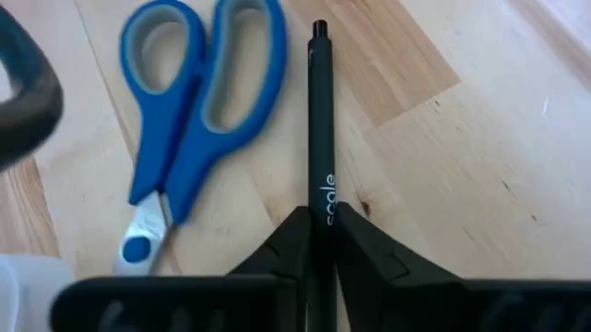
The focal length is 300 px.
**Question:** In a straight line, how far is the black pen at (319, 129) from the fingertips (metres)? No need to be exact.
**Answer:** about 0.04 m

